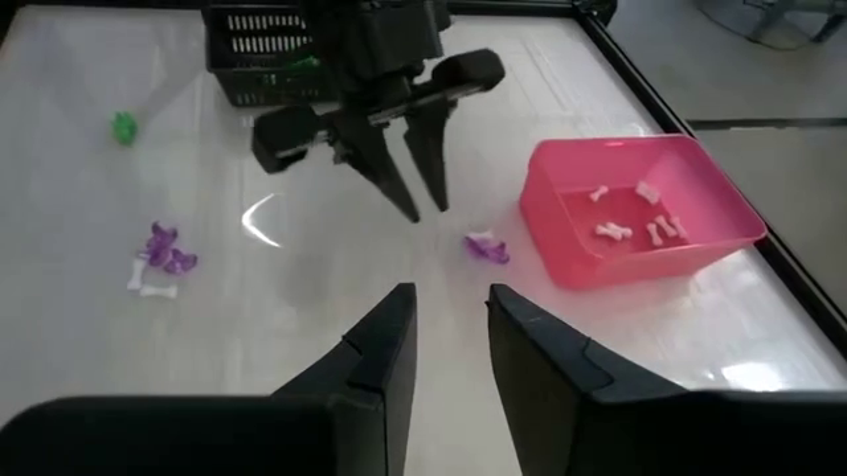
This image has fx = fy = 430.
Q: How far away is the pink bin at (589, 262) from the hand's fingertips?
A: about 249 mm
